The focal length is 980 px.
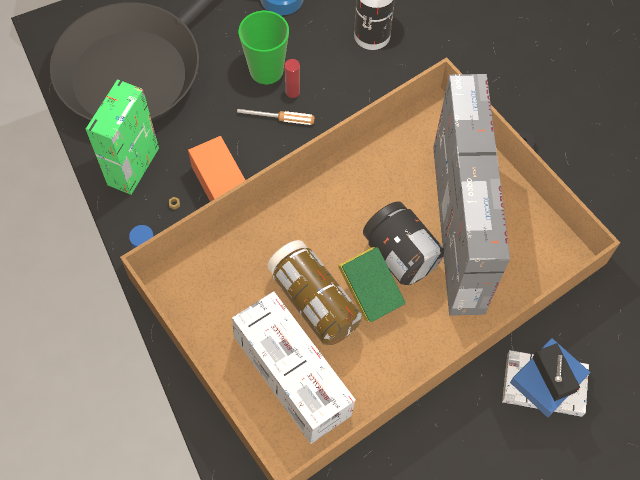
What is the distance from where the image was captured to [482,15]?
5.513ft

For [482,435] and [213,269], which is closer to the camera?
[482,435]

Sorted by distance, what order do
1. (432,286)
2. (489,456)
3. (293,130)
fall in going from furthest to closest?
(293,130) → (432,286) → (489,456)

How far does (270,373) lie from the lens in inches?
52.41

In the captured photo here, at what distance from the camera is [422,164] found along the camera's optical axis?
1.549m

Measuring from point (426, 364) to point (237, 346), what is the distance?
27.4cm

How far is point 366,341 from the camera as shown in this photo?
55.95 inches

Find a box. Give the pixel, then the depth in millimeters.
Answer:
(549, 372), 1328 millimeters

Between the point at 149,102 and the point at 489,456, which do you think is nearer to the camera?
the point at 489,456

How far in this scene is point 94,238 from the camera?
221.2 centimetres

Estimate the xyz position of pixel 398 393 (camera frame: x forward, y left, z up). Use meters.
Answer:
(1.388, -0.112, -0.218)

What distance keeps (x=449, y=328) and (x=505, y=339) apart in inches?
3.27

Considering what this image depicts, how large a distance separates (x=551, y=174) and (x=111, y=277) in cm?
109.1

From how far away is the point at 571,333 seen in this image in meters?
1.432

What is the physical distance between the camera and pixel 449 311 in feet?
4.706

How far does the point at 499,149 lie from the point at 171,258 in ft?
1.789

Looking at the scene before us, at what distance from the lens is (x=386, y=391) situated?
1.389 meters

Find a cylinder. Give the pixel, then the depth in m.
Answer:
(292,78), 1.554 m

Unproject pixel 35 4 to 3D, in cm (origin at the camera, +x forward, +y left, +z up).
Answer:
(249.4, 72.7, 60.1)
